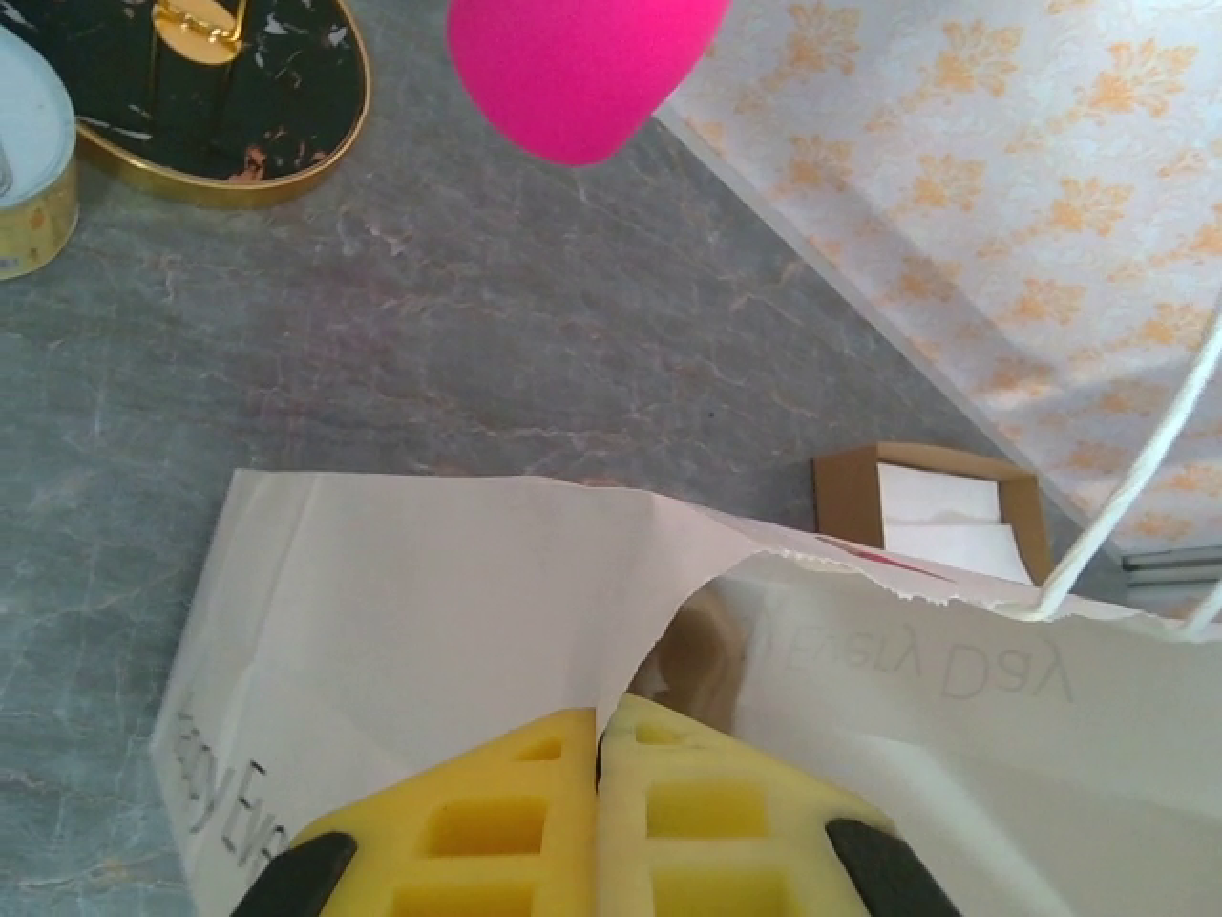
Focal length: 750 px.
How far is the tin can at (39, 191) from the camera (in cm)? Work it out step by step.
Real size ≈ 7.7 cm
Edge pixels: (39, 56), (39, 266)
Size in the image = 266 - 56 = 210 px
Distance = focal length · real size / size in the image = 750 · 7.7 / 210 = 27.5 cm
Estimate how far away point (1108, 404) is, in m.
0.674
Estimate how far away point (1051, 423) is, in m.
0.719
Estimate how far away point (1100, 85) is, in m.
0.456
